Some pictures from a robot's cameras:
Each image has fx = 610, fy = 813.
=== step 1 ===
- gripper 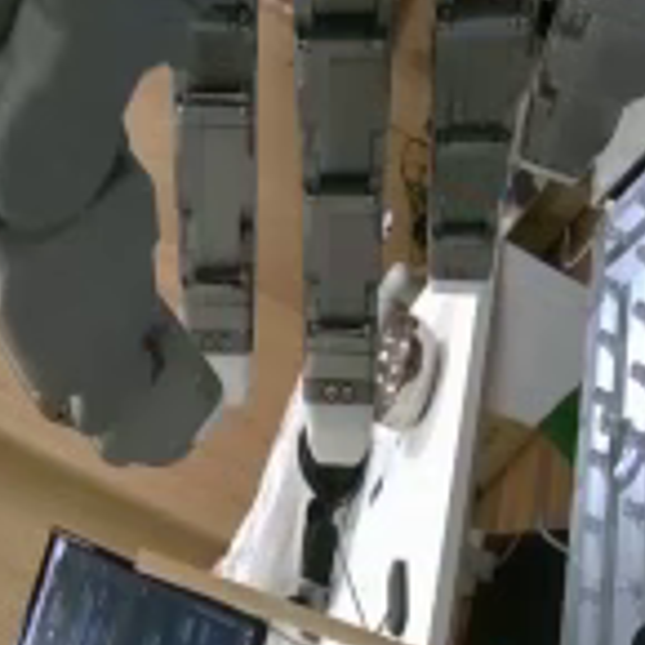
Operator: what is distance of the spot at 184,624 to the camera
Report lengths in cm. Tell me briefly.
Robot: Around 82.8 centimeters.
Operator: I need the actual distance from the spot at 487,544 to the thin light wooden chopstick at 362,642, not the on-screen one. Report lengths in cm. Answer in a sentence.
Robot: It comes to 93.9 centimeters.
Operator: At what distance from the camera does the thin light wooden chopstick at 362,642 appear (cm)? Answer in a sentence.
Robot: Its depth is about 17.3 centimeters.
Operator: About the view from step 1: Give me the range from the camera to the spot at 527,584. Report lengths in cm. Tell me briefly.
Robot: Roughly 88.1 centimeters.
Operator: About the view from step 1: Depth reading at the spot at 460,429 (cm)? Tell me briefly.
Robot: Depth: 62.7 centimeters.
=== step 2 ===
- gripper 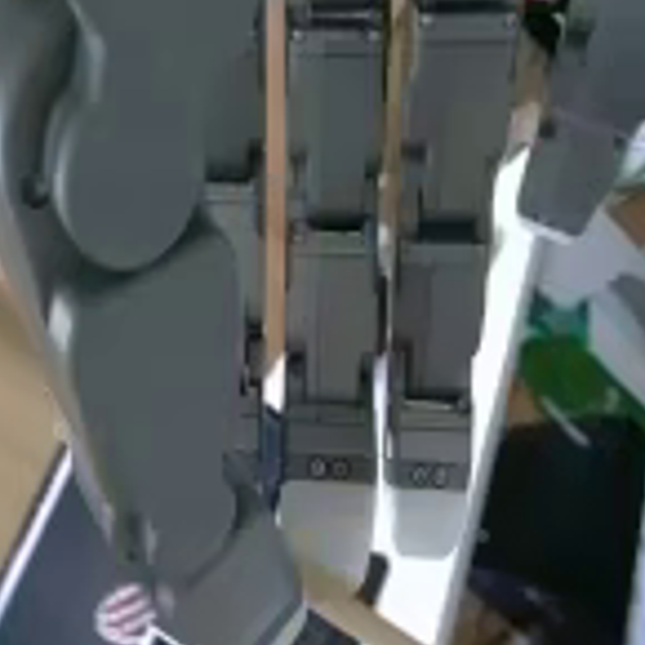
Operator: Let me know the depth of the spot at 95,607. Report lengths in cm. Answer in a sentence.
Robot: That's 85.4 centimeters.
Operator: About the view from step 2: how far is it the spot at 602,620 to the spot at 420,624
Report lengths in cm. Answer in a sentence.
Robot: It comes to 41.5 centimeters.
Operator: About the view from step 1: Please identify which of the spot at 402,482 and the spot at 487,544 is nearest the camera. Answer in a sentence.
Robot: I'd say the spot at 402,482.
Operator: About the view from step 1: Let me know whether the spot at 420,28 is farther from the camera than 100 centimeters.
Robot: yes
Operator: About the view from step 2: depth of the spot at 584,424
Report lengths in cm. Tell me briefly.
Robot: Approximately 96.8 centimeters.
